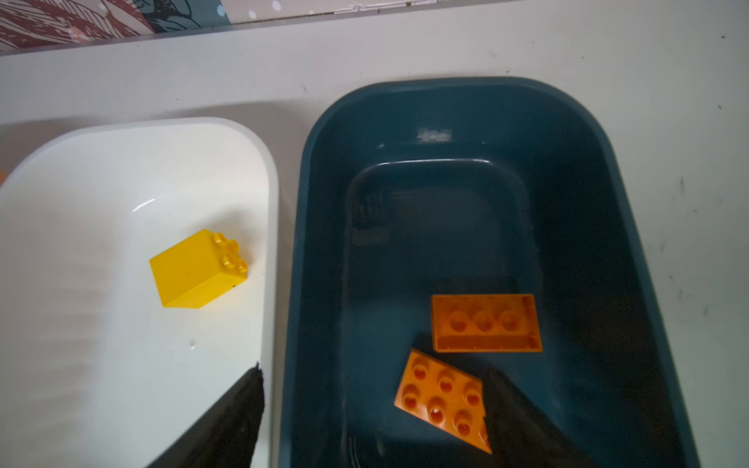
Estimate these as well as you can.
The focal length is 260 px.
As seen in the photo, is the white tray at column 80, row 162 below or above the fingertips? In the photo, the white tray at column 80, row 162 is above the fingertips.
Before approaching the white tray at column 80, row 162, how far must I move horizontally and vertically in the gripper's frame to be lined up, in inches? Move 7.6 inches to the left and 1.9 inches up.
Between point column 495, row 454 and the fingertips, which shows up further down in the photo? In the photo, point column 495, row 454 appears further down.
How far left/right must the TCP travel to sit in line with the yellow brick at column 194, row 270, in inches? Probably 4.4 inches to the left.
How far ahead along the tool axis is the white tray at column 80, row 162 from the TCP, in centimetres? Approx. 10.9 centimetres.
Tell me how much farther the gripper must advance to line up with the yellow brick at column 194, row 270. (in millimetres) Estimated 72 millimetres.
